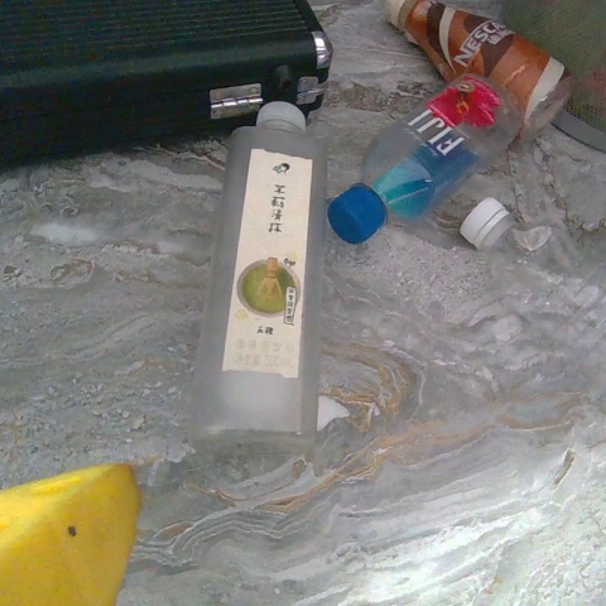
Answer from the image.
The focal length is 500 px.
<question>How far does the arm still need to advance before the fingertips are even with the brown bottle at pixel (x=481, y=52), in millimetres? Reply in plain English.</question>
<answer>The brown bottle at pixel (x=481, y=52) lies ahead of the gripper tips, along the gripper axis, by 330 mm.</answer>
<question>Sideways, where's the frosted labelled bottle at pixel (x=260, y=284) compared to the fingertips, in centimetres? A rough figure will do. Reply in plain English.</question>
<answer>To line the gripper up with the frosted labelled bottle at pixel (x=260, y=284), it needs to move 6 cm to the left.</answer>
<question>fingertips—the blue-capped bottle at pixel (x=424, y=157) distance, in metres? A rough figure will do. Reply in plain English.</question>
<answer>Straight-line range from the fingertips to the blue-capped bottle at pixel (x=424, y=157): 0.24 m.</answer>
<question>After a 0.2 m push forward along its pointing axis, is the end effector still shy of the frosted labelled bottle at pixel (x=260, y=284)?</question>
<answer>no</answer>
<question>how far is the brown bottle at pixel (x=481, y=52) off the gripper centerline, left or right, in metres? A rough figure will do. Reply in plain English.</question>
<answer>Lining my fingers up with the brown bottle at pixel (x=481, y=52) takes a sideways move of 0.07 m to the right.</answer>
